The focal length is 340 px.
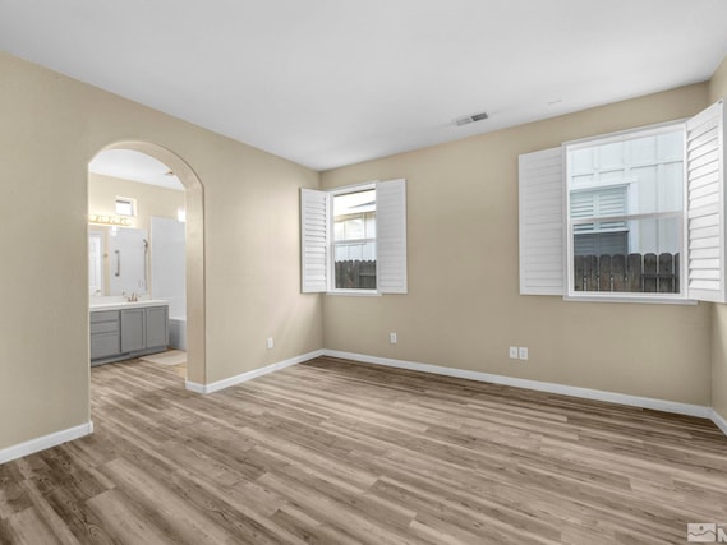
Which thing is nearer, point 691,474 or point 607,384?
point 691,474

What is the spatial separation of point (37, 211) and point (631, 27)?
13.5 ft

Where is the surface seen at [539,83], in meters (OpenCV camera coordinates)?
(1.42, -1.52, 2.76)

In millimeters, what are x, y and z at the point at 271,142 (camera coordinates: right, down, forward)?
(-1057, -1492, 3871)

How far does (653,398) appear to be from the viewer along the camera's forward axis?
9.76 ft

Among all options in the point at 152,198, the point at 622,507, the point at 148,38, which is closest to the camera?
the point at 622,507

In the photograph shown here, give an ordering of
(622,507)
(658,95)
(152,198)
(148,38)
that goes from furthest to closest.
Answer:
(152,198) > (658,95) > (148,38) > (622,507)

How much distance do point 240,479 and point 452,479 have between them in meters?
1.25

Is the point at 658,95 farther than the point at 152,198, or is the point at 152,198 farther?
the point at 152,198

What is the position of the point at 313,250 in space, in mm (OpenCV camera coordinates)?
(-705, -304, 4763)

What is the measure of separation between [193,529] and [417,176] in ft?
12.6

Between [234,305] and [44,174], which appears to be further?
[234,305]

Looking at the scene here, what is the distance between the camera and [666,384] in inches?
115

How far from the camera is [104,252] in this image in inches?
199

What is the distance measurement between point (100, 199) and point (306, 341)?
374 cm

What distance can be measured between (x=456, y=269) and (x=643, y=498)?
8.05 feet

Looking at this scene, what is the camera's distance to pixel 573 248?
10.8ft

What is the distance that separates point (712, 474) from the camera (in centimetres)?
205

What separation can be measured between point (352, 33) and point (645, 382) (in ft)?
11.9

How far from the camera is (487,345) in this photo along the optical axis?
3735 millimetres

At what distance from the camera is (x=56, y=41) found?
212cm

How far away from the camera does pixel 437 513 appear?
5.63 ft

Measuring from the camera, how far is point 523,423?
2.74 meters
